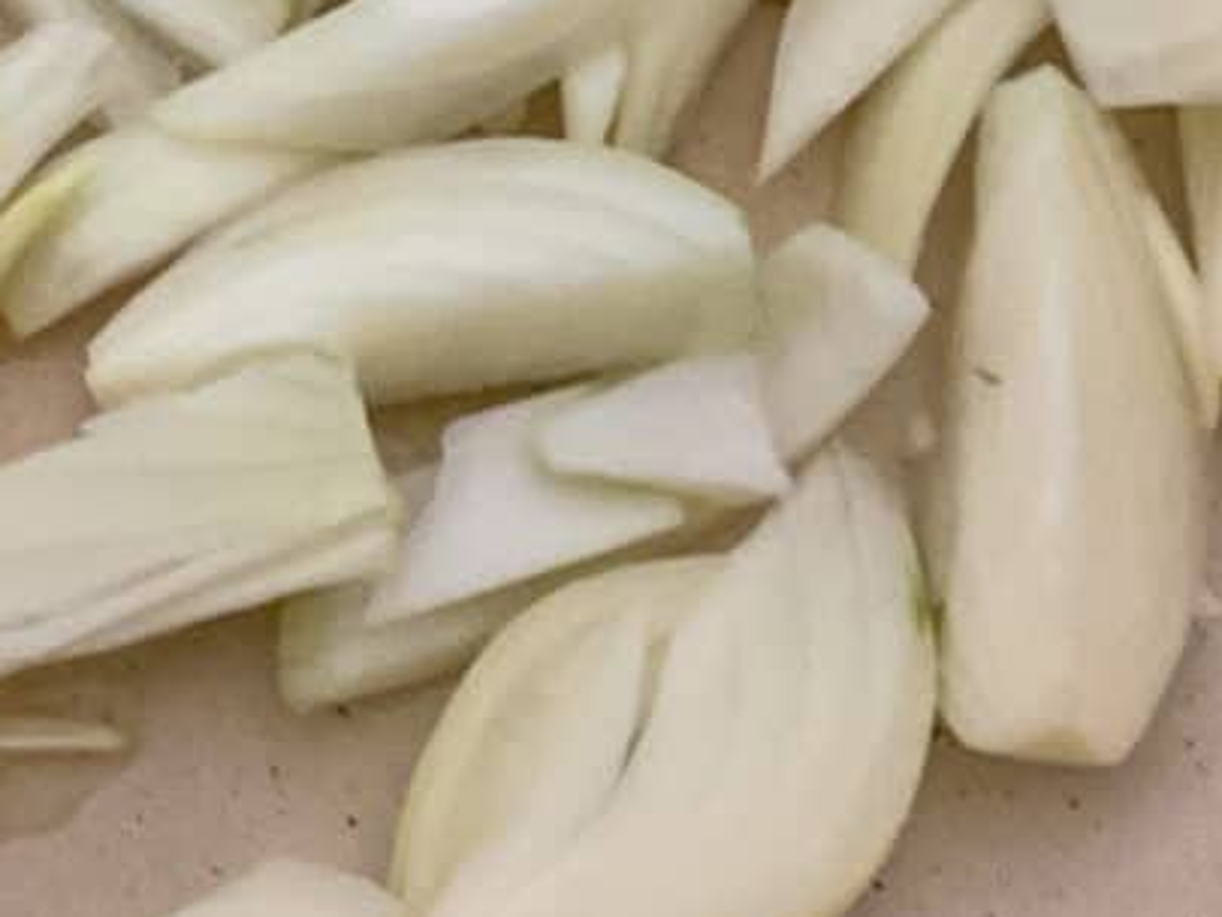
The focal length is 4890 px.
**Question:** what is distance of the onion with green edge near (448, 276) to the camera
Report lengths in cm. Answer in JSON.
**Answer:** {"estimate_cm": 45.8}

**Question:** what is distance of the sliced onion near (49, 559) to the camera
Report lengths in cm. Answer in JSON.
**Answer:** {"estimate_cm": 44.8}

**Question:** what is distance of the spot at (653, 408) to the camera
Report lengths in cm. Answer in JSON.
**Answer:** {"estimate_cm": 45.7}

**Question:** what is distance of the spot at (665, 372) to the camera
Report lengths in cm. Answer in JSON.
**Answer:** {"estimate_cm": 45.9}

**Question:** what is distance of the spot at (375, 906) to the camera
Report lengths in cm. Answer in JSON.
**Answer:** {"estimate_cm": 43.9}

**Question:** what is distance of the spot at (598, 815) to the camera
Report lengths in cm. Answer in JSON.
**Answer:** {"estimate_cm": 43.7}

